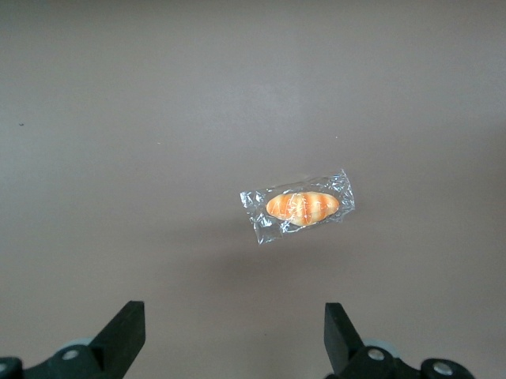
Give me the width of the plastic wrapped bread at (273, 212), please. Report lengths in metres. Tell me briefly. 0.087 m, roughly.
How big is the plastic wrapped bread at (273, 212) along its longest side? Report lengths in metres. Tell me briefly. Somewhere around 0.196 m.
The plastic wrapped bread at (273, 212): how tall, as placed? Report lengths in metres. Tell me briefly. It stands 0.018 m high.
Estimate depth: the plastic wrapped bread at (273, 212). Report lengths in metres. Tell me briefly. Its depth is about 0.570 m.
